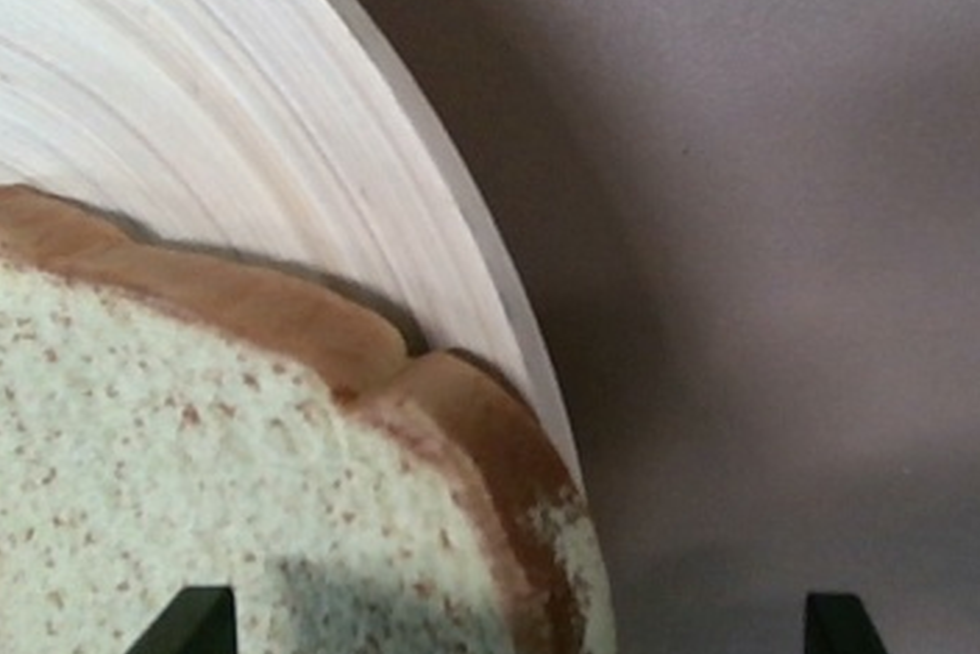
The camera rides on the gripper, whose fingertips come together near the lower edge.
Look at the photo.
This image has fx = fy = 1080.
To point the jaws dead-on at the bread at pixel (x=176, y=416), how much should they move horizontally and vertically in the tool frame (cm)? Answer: 5.5cm to the left / 3.1cm up
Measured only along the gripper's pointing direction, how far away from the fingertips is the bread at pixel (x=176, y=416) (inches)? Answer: 0.3in
